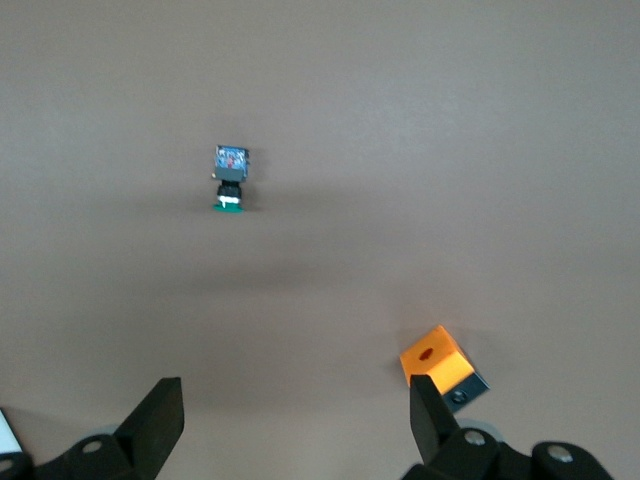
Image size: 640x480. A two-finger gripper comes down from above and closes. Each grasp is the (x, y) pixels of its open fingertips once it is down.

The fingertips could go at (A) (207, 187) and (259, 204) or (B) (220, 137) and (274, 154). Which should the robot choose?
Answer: A

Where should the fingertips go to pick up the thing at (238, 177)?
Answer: [[208, 174], [255, 182]]

